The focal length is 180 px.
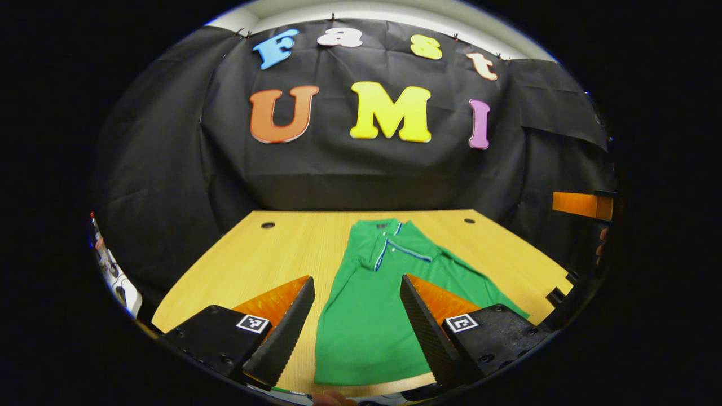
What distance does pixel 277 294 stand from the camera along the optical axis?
0.334ft

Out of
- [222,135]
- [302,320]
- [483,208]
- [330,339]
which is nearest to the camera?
[302,320]

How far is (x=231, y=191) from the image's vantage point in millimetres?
660

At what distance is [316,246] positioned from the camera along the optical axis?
1.586 feet

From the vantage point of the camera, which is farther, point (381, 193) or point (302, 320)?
point (381, 193)

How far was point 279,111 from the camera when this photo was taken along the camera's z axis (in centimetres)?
60.3

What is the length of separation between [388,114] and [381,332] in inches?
30.84

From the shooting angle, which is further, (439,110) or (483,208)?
(483,208)

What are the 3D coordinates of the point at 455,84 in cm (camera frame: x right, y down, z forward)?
(42.9, -61.9, 54.7)

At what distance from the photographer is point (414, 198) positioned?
0.759 meters

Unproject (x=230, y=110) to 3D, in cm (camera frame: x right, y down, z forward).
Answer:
(-57.2, -47.7, 53.2)

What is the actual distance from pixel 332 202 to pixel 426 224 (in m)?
0.384

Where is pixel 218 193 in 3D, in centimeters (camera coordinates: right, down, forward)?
(-64.7, -6.6, 63.5)

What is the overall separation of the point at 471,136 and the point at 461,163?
0.526 feet

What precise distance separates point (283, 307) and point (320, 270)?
0.318 meters

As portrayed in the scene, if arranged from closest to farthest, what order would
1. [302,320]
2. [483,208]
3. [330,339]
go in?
[302,320], [330,339], [483,208]

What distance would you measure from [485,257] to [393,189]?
465 millimetres

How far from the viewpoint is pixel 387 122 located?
652 mm

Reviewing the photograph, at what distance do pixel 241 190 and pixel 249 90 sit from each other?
0.548 meters

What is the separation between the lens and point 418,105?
2.065 ft

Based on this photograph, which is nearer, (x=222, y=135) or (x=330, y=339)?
(x=330, y=339)

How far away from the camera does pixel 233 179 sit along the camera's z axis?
2.114ft

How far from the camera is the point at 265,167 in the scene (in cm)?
65.0
